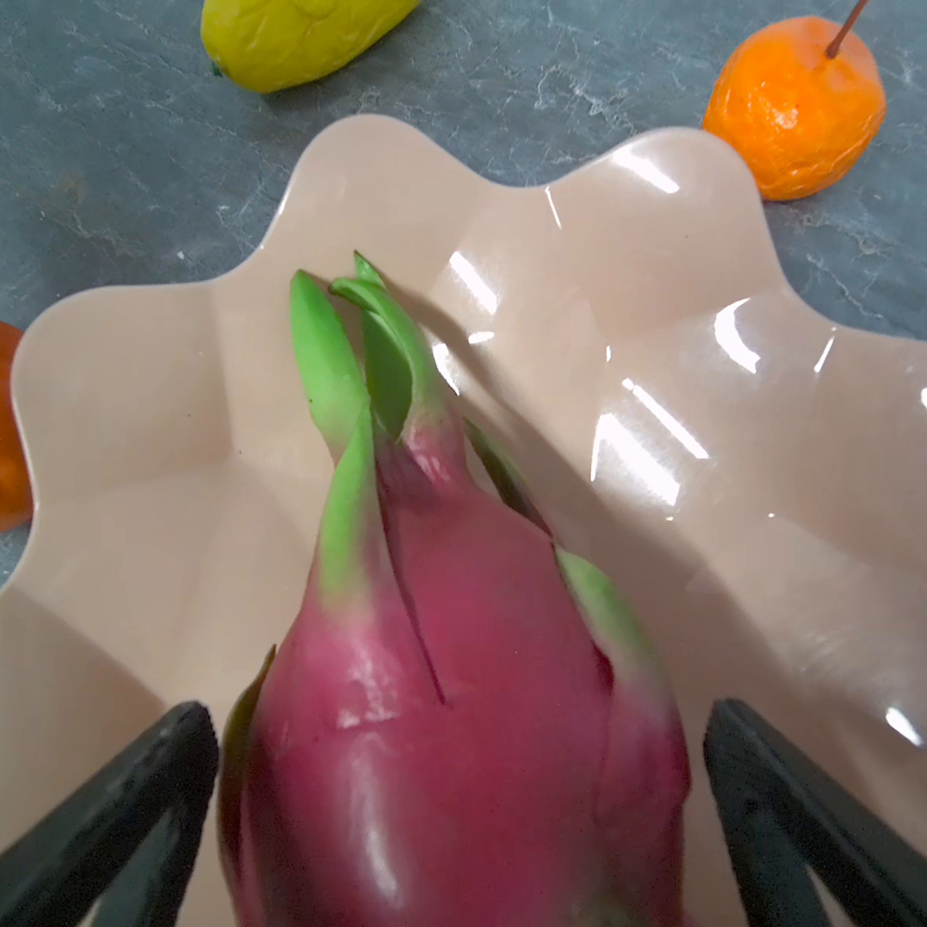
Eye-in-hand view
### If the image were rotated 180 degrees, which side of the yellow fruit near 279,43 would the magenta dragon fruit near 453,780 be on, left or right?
left

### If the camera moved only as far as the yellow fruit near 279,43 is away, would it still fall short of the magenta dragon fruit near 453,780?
no

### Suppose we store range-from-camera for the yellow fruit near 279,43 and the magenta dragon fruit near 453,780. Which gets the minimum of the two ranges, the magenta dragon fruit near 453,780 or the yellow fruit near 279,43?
the magenta dragon fruit

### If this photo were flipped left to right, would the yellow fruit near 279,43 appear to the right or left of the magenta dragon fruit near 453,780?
right

